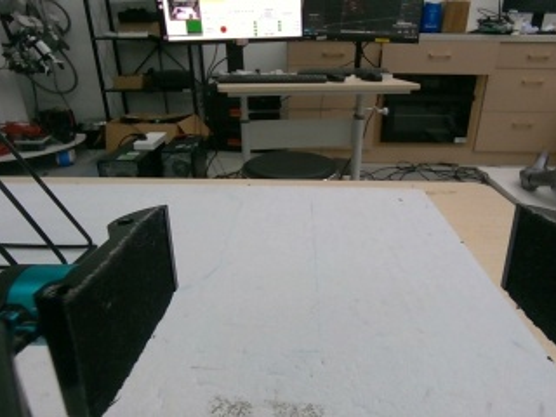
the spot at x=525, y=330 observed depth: 0.206 m
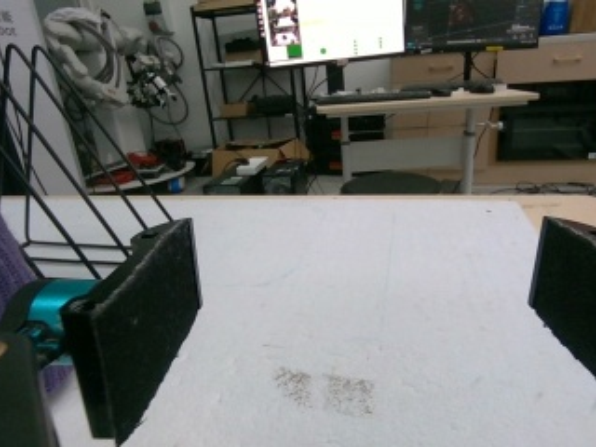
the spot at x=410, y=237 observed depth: 0.351 m
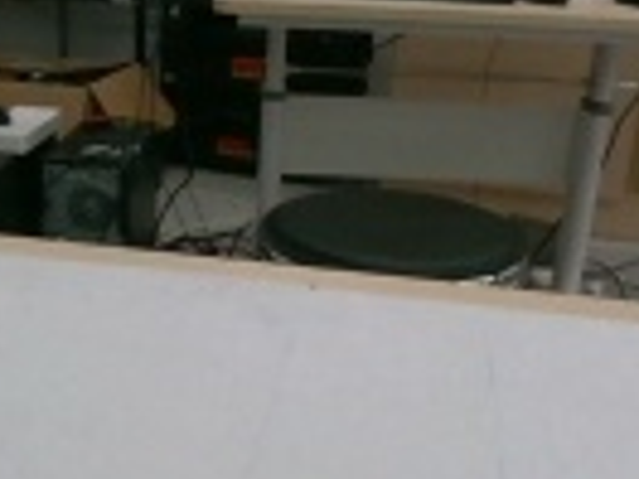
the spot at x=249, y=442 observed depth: 0.307 m
